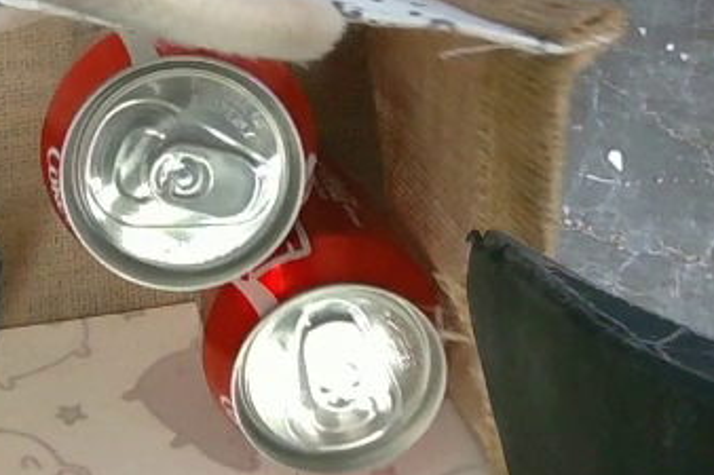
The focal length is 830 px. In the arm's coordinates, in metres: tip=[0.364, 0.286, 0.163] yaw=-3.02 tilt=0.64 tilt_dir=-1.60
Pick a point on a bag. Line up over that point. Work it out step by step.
Bag: pixel (453, 123)
Spot straight below the gripper: (213, 201)
Offset right in the image ≈ 0.052 m
Offset up in the image ≈ 0.017 m
Image right, in the arm's axes = (cos(yaw), sin(yaw)) = (cos(-3.02), sin(-3.02)) = (-0.993, -0.121)
Image up, in the arm's axes = (-sin(yaw), cos(yaw)) = (0.121, -0.993)
Move = offset right × image right + offset up × image up = 0.052 × (-0.993, -0.121) + 0.017 × (0.121, -0.993) = (-0.050, -0.023) m
New position = tip + move = (0.364, 0.286) + (-0.050, -0.023) = (0.314, 0.263) m
Length of the move = √((-0.050)² + (-0.023)²) = 0.055 m
Lined up before moving (within 0.02 m)? 0.055 ≥ 0.02, so no
